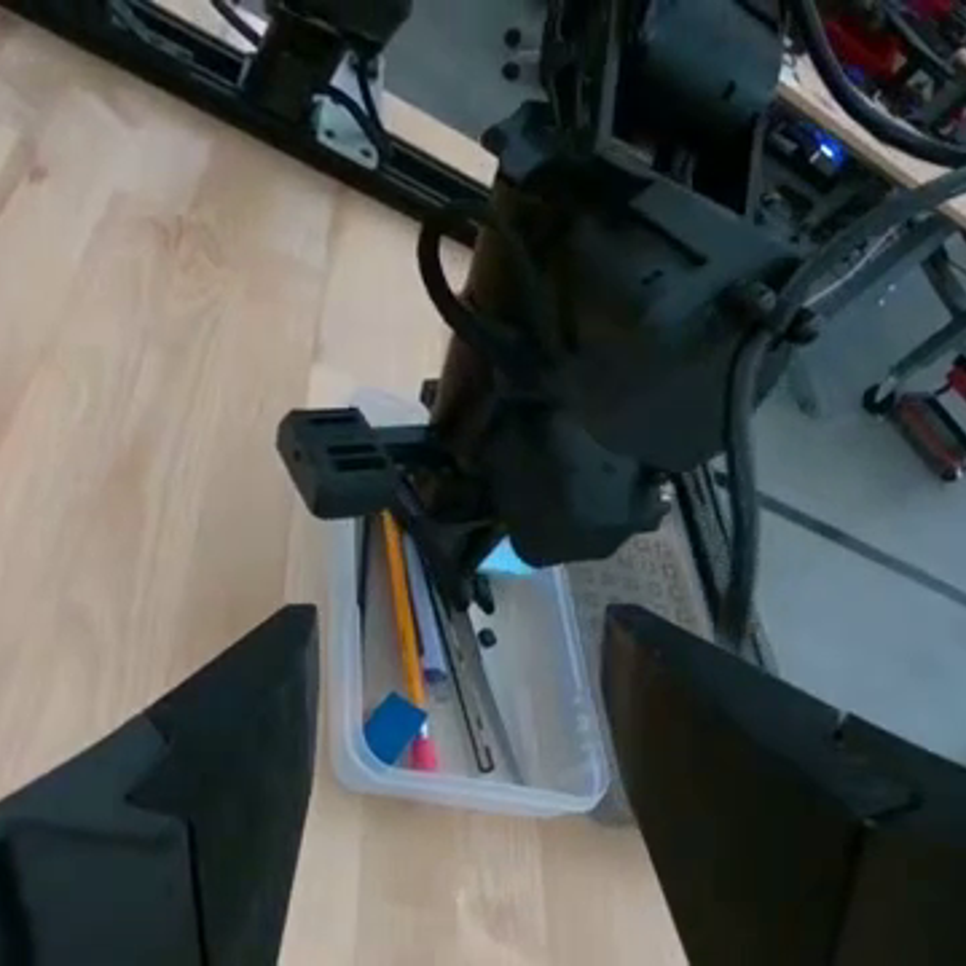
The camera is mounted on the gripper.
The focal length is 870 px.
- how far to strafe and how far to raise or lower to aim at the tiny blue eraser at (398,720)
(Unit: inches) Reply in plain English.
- Slide 0.0 inches to the left and 6.8 inches down.
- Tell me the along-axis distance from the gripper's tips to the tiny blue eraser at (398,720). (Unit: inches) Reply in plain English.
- 8.9 inches more.
